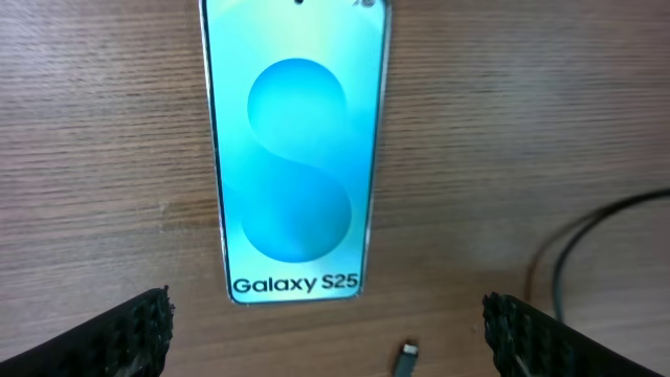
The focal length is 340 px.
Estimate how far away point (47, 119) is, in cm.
13.2
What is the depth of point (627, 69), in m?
0.167
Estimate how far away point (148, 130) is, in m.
0.140
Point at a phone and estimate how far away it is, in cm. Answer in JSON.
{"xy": [296, 51], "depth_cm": 13.1}
